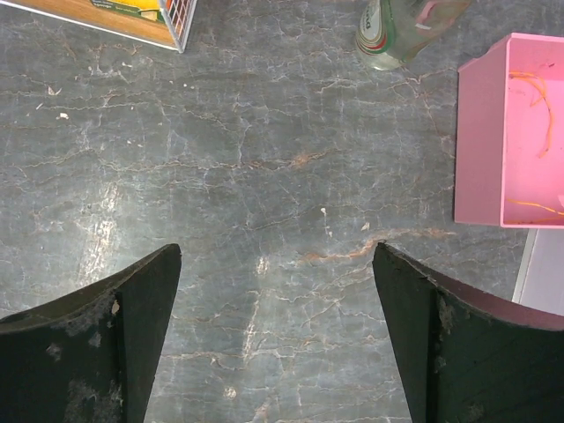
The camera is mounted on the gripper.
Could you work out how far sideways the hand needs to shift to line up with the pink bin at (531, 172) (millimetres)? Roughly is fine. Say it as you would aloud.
right by two hundred eighty-one millimetres
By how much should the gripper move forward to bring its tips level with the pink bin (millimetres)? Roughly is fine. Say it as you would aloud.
one hundred eighty-seven millimetres
